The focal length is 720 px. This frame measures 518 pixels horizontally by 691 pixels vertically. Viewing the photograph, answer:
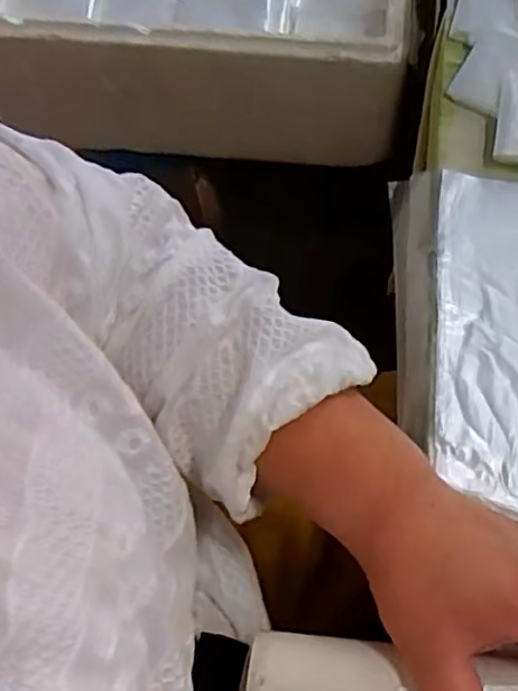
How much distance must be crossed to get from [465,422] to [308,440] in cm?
12.0

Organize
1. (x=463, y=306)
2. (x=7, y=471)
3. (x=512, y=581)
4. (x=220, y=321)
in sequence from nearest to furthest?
(x=7, y=471) < (x=512, y=581) < (x=220, y=321) < (x=463, y=306)

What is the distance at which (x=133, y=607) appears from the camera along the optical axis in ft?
0.96

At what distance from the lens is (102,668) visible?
0.881ft

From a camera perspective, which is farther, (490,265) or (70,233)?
(490,265)

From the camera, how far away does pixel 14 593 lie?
24.4 cm

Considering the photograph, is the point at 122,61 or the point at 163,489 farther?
the point at 122,61

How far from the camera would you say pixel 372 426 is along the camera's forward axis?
369 millimetres

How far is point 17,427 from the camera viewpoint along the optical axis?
10.39 inches

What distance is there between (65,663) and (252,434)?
13.5cm

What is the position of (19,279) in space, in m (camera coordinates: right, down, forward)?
(-0.090, -0.025, 0.281)

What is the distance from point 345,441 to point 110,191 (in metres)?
0.17

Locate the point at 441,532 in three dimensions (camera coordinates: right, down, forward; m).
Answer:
(0.087, 0.089, 0.338)

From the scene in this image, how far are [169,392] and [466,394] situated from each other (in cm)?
18.5

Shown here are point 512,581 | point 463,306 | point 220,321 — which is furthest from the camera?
point 463,306

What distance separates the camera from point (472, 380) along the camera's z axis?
0.44m

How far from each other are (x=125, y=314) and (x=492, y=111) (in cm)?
32.0

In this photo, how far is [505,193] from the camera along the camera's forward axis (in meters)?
0.49

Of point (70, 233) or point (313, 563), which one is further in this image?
point (313, 563)

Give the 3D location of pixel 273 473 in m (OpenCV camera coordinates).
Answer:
(0.008, 0.065, 0.366)

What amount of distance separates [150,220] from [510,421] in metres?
0.24

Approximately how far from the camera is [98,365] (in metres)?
0.33

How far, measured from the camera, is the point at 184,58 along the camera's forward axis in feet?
2.09
